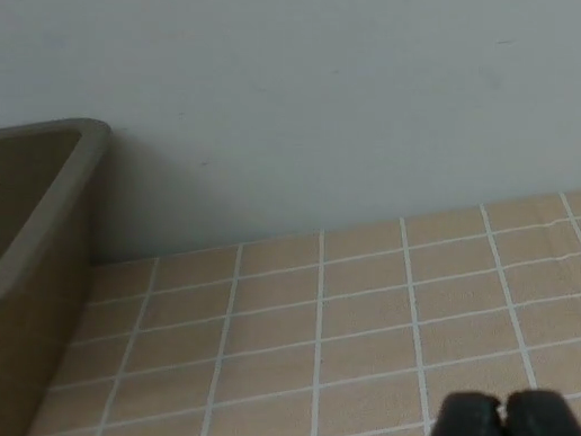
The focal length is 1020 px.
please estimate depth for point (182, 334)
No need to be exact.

557 millimetres

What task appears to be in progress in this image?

No specific task is evident, as the gripper does not appear to be handling any object.

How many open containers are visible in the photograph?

One container

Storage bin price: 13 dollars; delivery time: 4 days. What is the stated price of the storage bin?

13 dollars

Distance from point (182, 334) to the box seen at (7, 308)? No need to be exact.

148 millimetres

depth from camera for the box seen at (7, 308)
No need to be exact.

421 millimetres

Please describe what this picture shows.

The picture shows a tan surface marked with a grid of white lines in front of a plain pale grey wall, with part of a brownish container at the left and dark, blurry gripper tips at the lower right.

